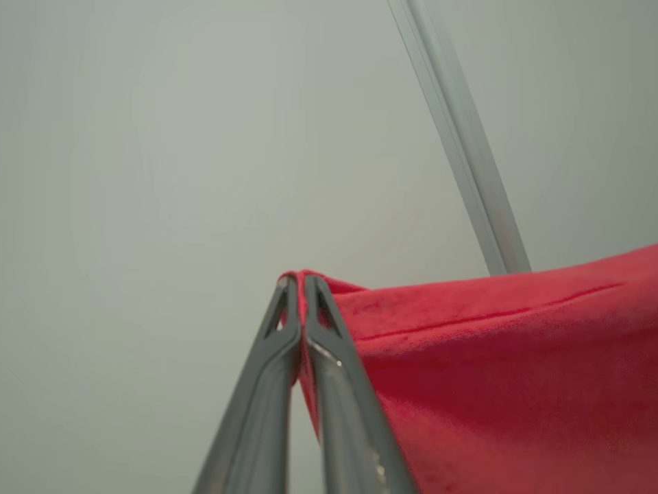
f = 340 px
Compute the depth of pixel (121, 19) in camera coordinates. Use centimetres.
approximately 43.2 cm
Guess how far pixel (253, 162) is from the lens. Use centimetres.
approximately 46.7 cm
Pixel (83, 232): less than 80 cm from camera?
yep
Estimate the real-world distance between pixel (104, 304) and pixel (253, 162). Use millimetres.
approximately 276 mm
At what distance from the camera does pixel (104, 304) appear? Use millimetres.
approximately 433 mm
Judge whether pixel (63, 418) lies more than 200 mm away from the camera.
yep
